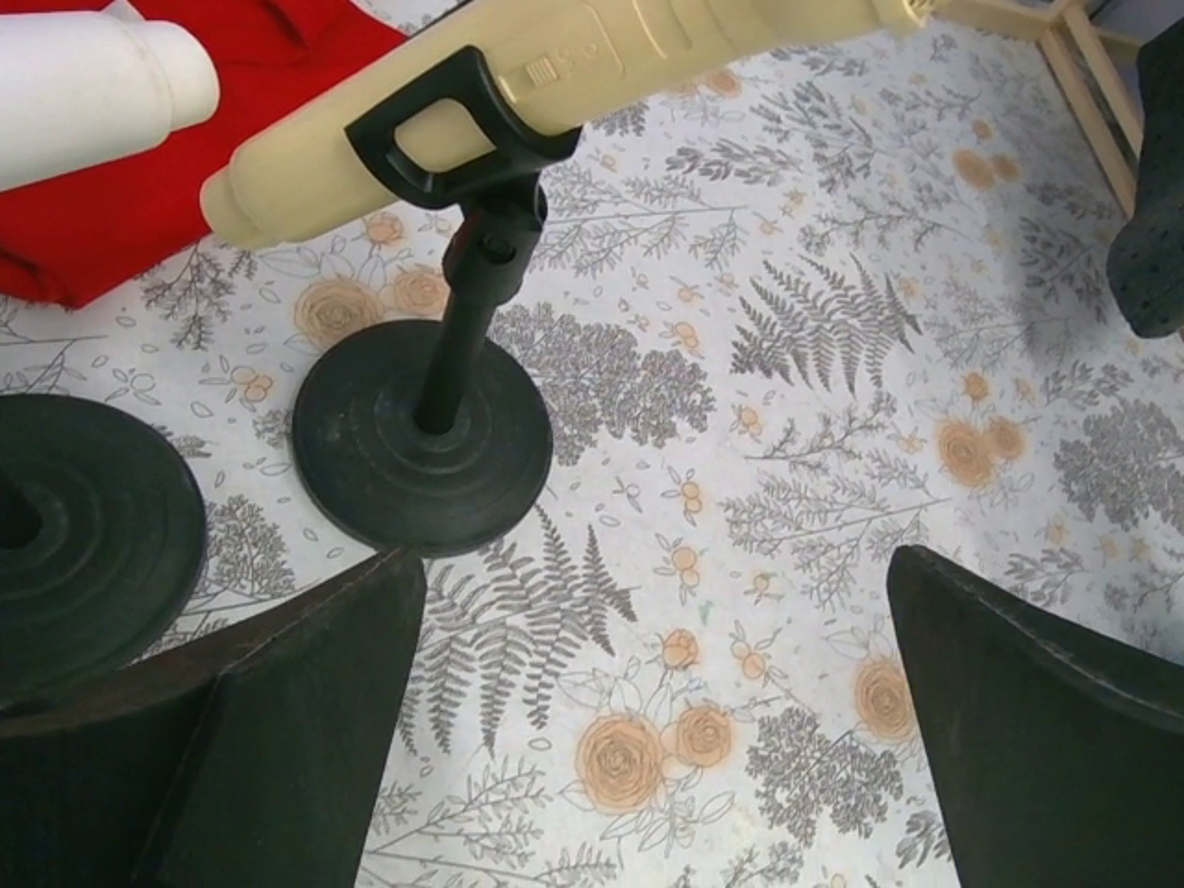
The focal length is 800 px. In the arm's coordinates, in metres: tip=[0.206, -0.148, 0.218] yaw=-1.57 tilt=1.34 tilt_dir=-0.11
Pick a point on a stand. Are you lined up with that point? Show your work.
Stand: at (422, 417)
Going straight down, the gripper lands at: (463, 700)
Gap right in the image ~ -0.035 m
Gap up in the image ~ 0.107 m
Image right, in the arm's axes = (cos(yaw), sin(yaw)) = (cos(-1.57), sin(-1.57)) = (0.001, -1.000)
Image up, in the arm's axes = (-sin(yaw), cos(yaw)) = (1.000, 0.001)
Move = gap right * image right + gap up * image up = -0.035 * (0.001, -1.000) + 0.107 * (1.000, 0.001) = (0.107, 0.035) m
Goal = tip + move = (0.206, -0.148) + (0.107, 0.035) = (0.313, -0.113) m
Distance to move = sqrt(0.107**2 + 0.035**2) = 0.113 m
Lined up (within 0.02 m)? 0.113 >= 0.02, so no
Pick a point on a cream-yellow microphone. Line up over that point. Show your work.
Cream-yellow microphone: at (579, 54)
Going straight down, the gripper lands at: (463, 700)
Gap right in the image ~ -0.028 m, ignoring height (the point only appears right of the landing spot because of the viewpoint)
Gap up in the image ~ 0.100 m
Image right, in the arm's axes = (cos(yaw), sin(yaw)) = (cos(-1.57), sin(-1.57)) = (0.001, -1.000)
Image up, in the arm's axes = (-sin(yaw), cos(yaw)) = (1.000, 0.001)
Move = gap right * image right + gap up * image up = -0.028 * (0.001, -1.000) + 0.100 * (1.000, 0.001) = (0.100, 0.028) m
Goal = tip + move = (0.206, -0.148) + (0.100, 0.028) = (0.306, -0.120) m
Distance to move = sqrt(0.100**2 + 0.028**2) = 0.104 m
Lined up before moving (within 0.02 m)? 0.104 >= 0.02, so no
